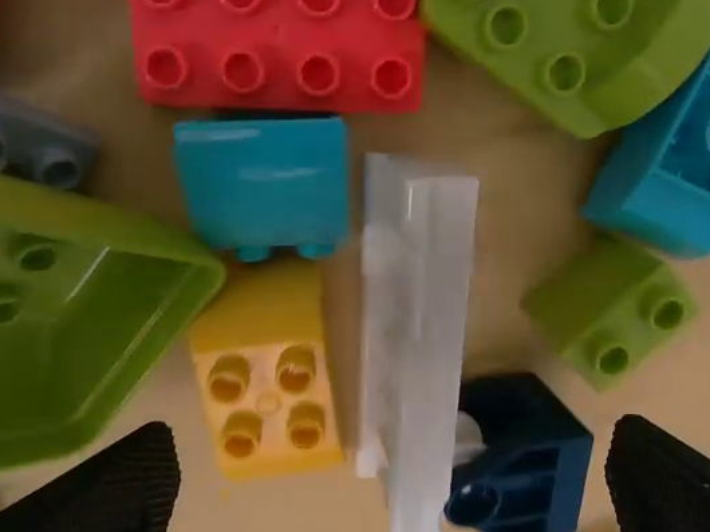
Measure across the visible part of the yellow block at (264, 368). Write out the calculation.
Real span ≈ 3.0 cm
Endpoints: (197, 377), (326, 360)
Span in pixels = sqrt((326 - 197)^2 + (377 - 360)^2) = 130 px
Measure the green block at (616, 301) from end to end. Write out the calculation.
Real span ≈ 3.2 cm
Endpoints: (558, 349), (664, 263)
Span in pixels = sqrt((664 - 558)^2 + (349 - 263)^2) = 136 px
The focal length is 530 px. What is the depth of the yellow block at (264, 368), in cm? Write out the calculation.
Depth = focal length * real span / span in pixels = 530 * 3.0 / 130 = 12.2 cm
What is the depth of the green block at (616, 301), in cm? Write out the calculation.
Depth = focal length * real span / span in pixels = 530 * 3.2 / 136 = 12.5 cm
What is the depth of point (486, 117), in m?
0.134
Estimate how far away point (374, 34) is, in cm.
11.5
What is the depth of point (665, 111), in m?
0.119
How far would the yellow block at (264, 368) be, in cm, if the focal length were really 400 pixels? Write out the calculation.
Depth = focal length * real span / span in pixels = 400 * 3.0 / 130 = 9.2 cm
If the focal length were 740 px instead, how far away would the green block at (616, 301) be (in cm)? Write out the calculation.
Depth = focal length * real span / span in pixels = 740 * 3.2 / 136 = 17.4 cm
